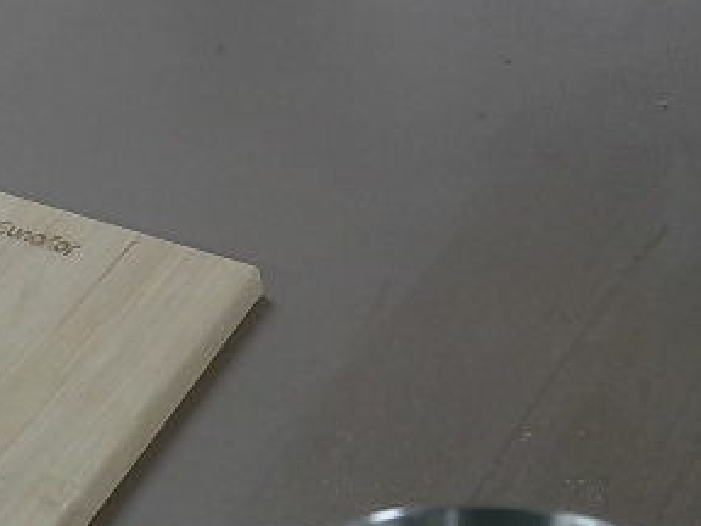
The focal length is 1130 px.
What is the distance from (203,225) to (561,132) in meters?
0.196

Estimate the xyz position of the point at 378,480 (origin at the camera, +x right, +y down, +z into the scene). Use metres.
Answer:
(0.011, 0.086, 0.444)

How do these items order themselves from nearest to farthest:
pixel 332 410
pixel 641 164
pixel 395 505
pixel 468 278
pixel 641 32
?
pixel 395 505 → pixel 332 410 → pixel 468 278 → pixel 641 164 → pixel 641 32

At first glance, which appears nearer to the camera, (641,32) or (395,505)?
(395,505)

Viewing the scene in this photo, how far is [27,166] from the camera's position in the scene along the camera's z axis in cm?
61.3

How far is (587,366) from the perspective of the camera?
483 millimetres

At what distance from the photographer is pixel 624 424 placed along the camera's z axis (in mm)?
458

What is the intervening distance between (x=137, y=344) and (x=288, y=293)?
0.257 ft

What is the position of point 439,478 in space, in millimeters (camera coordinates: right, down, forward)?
(35, 85, 442)

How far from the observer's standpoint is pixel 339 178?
59.2cm

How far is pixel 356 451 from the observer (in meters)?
0.455

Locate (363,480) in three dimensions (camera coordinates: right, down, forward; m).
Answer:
(0.005, 0.087, 0.444)

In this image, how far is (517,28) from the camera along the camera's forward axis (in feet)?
2.271

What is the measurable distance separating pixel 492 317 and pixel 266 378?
106 millimetres

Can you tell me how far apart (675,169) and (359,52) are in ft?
0.669

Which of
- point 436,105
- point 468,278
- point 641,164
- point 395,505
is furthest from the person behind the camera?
point 436,105

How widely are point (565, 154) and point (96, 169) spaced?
24.7cm

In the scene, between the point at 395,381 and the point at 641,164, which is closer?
the point at 395,381

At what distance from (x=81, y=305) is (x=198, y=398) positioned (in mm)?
71

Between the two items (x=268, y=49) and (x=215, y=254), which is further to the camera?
(x=268, y=49)

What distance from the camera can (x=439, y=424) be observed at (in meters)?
0.464

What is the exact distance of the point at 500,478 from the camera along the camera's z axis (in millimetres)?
440

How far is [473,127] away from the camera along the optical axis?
618mm
